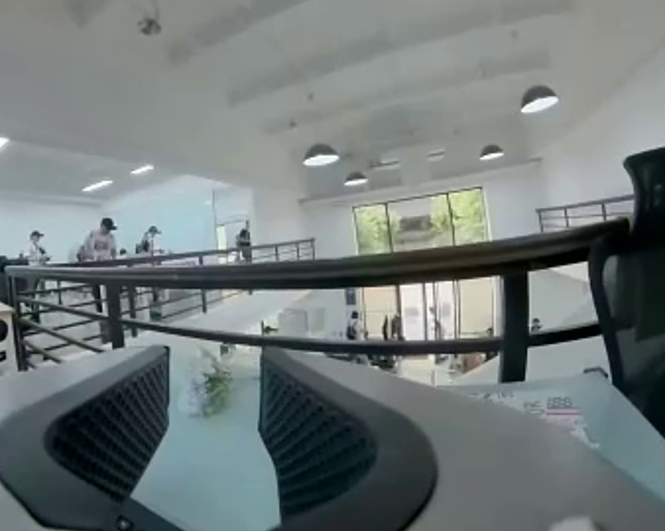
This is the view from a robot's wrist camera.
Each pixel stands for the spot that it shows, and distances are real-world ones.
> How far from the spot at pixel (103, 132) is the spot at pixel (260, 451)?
About 11.1 feet
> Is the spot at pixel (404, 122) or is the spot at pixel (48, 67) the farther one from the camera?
The spot at pixel (404, 122)
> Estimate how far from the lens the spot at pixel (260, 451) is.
About 1.5 feet
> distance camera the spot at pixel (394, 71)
About 13.6 feet
